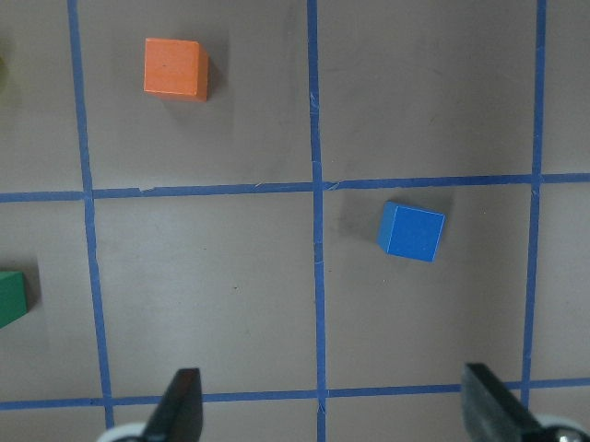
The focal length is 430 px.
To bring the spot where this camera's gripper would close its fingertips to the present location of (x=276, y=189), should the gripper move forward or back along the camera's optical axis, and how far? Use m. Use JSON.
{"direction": "forward", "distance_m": 0.300}

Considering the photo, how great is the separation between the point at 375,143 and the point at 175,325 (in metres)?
0.297

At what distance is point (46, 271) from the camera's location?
468 millimetres

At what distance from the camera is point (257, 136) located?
45.2 cm

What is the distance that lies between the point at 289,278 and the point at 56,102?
30.6 centimetres

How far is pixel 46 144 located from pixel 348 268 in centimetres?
34.8

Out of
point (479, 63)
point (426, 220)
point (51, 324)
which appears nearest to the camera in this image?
point (426, 220)

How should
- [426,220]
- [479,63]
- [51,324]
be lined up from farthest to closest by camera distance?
1. [51,324]
2. [479,63]
3. [426,220]

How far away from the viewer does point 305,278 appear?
0.474m

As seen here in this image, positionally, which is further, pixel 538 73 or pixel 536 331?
pixel 536 331

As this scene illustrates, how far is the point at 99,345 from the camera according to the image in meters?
0.481

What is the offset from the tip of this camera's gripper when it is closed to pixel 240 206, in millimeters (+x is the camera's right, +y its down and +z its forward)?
(-73, -73, 302)

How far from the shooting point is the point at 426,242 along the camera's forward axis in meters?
0.419

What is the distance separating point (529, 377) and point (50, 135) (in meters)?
0.595

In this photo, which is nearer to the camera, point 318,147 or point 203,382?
point 318,147

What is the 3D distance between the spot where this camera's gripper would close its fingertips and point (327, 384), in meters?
0.357

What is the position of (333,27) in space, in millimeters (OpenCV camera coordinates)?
(37, -199, 438)

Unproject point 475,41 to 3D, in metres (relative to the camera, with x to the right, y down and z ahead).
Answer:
(0.184, -0.186, 0.442)

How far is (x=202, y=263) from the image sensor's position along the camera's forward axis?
1.541ft

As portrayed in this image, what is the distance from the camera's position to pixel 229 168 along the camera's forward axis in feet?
1.496

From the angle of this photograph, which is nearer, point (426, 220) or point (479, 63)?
point (426, 220)

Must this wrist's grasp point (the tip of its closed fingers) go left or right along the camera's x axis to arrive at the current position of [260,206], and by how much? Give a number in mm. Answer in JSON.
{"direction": "left", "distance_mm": 51}

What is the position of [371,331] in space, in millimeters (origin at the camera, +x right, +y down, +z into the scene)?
(84, 124, 484)

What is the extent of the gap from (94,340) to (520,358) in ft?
1.589

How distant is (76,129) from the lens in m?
0.448

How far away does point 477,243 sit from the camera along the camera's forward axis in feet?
1.548

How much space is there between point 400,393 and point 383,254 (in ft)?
0.544
